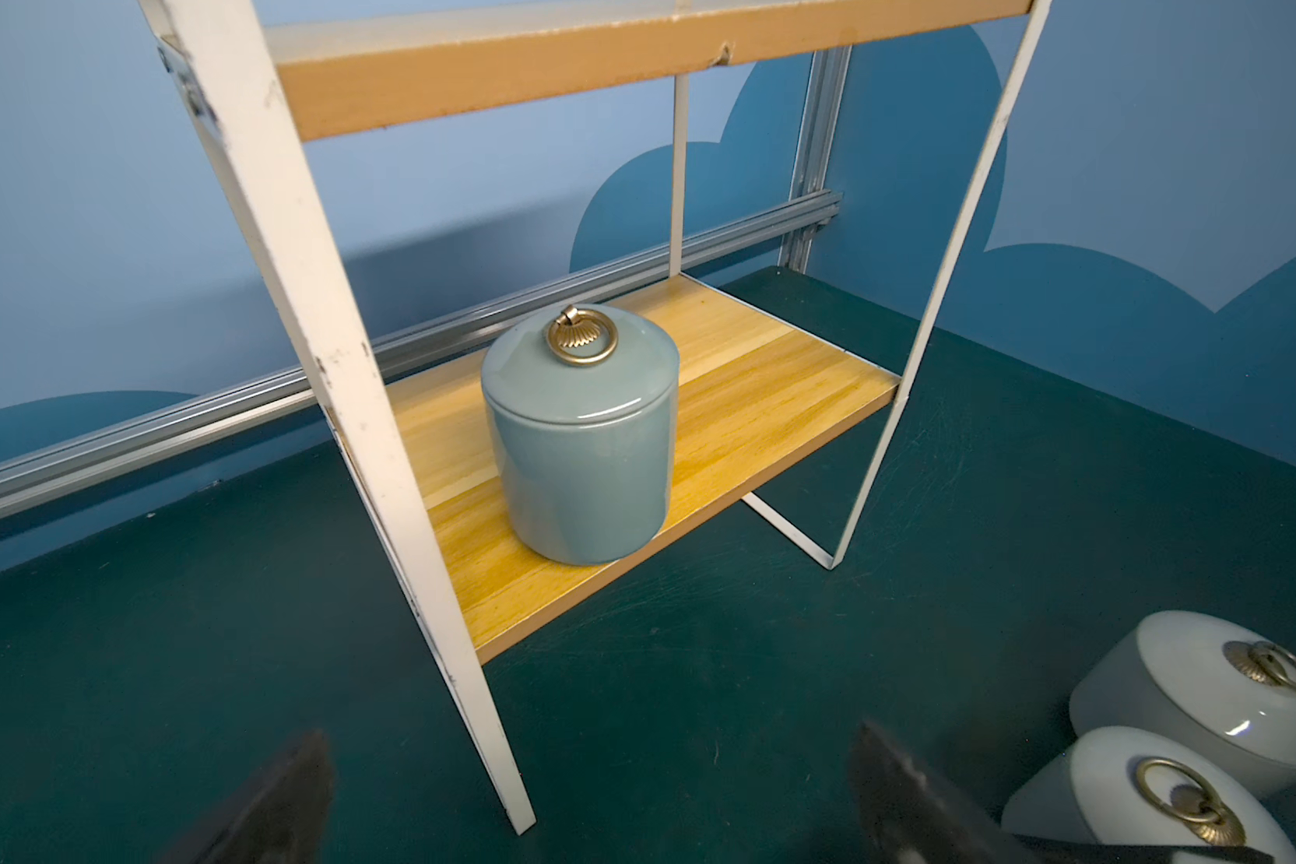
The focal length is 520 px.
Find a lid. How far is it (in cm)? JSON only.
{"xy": [543, 388], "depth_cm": 17.4}
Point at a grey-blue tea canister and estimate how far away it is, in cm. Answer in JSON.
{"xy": [584, 369], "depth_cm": 17.4}
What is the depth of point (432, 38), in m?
0.10
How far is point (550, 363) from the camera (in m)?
0.18
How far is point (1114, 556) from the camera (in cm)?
39.1
